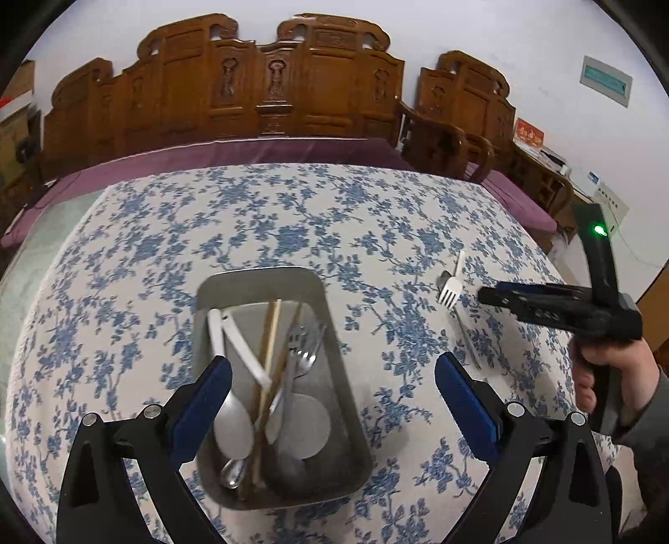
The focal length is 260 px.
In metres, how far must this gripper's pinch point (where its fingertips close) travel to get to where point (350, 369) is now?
0.13

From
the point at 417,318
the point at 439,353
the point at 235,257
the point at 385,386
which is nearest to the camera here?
the point at 385,386

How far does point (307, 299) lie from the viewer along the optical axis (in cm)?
28.2

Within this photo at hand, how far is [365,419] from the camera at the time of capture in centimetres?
21.5

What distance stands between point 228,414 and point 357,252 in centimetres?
26.5

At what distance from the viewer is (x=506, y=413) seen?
6.2 centimetres

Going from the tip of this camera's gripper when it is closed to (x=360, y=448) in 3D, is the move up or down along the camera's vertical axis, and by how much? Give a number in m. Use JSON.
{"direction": "down", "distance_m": 0.097}

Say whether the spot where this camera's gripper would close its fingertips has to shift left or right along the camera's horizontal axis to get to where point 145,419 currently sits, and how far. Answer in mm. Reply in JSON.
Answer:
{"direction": "left", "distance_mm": 61}

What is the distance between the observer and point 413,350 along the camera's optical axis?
0.27 m

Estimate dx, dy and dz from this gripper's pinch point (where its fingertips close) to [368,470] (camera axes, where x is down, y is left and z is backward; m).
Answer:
(0.097, -0.025, -0.017)

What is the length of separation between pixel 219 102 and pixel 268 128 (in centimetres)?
27.6

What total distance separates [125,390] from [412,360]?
1.022ft

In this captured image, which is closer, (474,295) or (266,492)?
(266,492)

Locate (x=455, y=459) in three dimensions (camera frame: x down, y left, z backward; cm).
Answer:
(17.2, -12.0, -18.9)

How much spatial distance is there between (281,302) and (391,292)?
136 mm

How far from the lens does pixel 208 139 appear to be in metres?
0.94

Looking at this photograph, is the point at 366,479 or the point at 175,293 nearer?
the point at 366,479

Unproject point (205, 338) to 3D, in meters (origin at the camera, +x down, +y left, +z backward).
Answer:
(0.052, 0.123, -0.221)

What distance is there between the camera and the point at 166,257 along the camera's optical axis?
310 millimetres

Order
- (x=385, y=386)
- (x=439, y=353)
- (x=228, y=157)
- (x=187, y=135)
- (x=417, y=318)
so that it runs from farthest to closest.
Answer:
(x=187, y=135), (x=228, y=157), (x=417, y=318), (x=439, y=353), (x=385, y=386)

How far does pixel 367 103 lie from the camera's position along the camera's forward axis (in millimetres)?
983

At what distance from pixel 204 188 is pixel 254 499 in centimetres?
50.5

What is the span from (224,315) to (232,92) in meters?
1.11

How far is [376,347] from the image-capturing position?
0.880 ft

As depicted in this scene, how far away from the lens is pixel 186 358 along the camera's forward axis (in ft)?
0.74

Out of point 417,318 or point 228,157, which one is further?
point 228,157

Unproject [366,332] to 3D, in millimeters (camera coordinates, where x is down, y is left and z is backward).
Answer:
(53, -35, -278)
